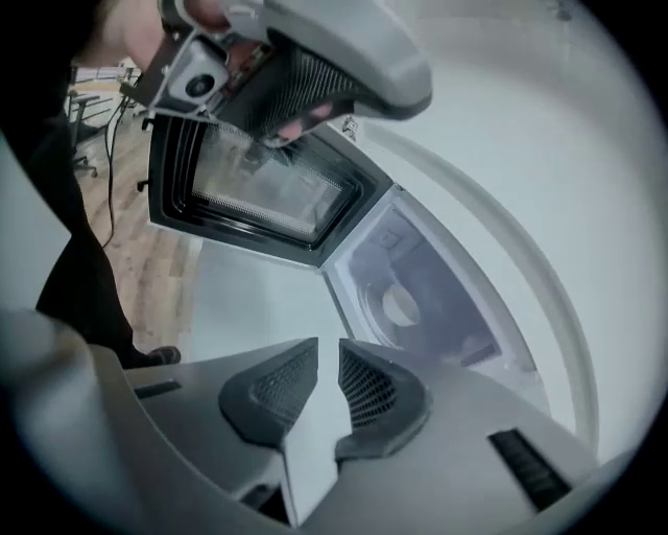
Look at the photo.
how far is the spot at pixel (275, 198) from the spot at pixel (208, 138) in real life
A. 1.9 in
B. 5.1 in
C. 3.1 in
B. 5.1 in
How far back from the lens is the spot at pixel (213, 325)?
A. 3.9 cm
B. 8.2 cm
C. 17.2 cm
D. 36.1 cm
C. 17.2 cm
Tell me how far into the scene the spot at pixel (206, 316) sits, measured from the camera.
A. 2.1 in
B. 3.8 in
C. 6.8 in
C. 6.8 in
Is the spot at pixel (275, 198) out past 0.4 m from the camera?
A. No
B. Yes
A. No
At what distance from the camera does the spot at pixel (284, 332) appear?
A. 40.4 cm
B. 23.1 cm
B. 23.1 cm
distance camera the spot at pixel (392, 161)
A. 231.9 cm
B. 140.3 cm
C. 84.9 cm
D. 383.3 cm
B. 140.3 cm
